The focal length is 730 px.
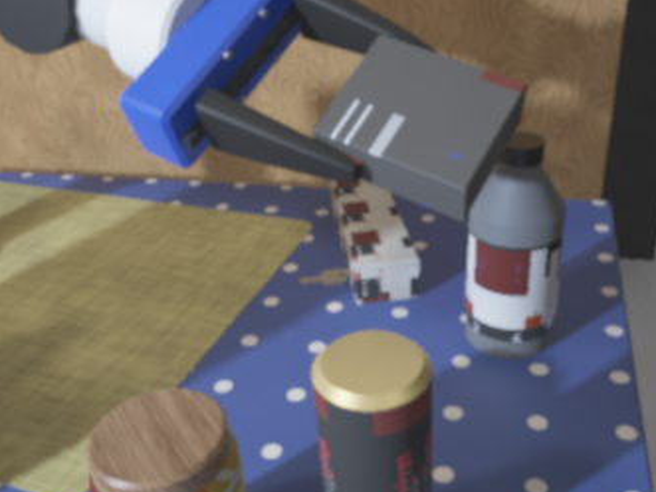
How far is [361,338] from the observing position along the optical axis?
0.333 meters

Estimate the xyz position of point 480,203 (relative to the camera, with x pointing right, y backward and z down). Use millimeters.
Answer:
(102, -485, -28)

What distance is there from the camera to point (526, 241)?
18.57 inches

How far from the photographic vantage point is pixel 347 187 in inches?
27.66

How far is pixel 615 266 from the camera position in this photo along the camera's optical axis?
61.5 cm

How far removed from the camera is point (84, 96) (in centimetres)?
103.2

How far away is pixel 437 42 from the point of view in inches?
34.28

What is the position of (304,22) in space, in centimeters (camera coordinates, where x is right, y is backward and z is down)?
(-1.3, -42.9, -12.9)

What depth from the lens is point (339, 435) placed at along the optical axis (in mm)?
311

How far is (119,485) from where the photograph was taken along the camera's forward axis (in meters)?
0.310

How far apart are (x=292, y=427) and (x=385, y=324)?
0.419 feet

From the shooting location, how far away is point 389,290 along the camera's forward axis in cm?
59.0

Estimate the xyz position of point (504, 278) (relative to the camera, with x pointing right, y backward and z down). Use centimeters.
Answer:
(11.9, -48.9, 2.2)
